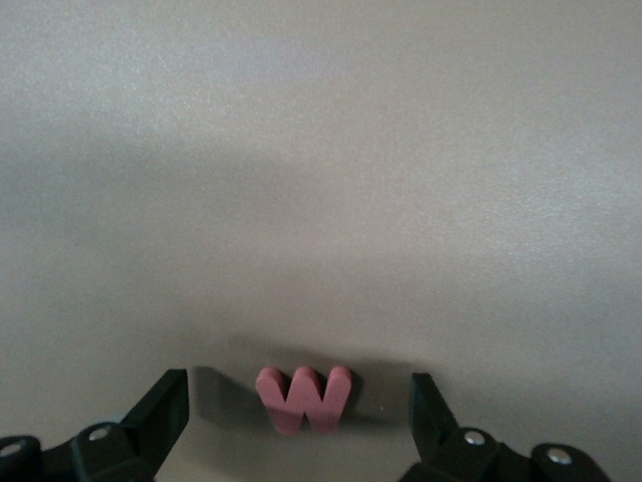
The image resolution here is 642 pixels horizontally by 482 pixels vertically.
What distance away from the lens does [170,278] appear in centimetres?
14.9

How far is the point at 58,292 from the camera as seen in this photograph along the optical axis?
0.495ft

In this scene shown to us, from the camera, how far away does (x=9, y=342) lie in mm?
154

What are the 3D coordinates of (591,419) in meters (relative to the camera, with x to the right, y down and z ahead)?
(0.104, 0.068, 0.150)

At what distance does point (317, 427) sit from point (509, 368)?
77 millimetres

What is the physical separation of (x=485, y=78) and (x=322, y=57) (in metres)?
0.058

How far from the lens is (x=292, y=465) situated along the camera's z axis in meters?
0.157

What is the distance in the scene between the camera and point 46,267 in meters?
0.150

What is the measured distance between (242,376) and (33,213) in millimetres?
101

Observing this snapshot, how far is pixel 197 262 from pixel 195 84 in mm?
65

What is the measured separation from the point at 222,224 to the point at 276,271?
2.7cm

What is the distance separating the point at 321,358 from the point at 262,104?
0.320ft

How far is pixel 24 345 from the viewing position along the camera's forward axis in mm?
154

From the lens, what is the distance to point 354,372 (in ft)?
0.495

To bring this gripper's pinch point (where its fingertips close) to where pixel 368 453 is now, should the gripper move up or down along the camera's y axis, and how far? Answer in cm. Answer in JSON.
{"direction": "down", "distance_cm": 2.1}

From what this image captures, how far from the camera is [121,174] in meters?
0.144

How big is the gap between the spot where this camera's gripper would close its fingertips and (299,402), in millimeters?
19

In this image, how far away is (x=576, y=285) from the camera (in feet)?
0.472

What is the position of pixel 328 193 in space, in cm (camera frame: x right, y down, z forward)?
(0.2, -1.9, 14.3)

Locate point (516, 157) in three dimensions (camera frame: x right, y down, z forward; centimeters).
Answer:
(6.9, -3.2, 13.9)

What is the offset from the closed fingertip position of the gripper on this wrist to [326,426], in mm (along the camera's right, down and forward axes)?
(11, 6, -18)

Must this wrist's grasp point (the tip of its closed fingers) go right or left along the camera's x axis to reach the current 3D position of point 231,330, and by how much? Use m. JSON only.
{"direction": "left", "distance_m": 0.026}
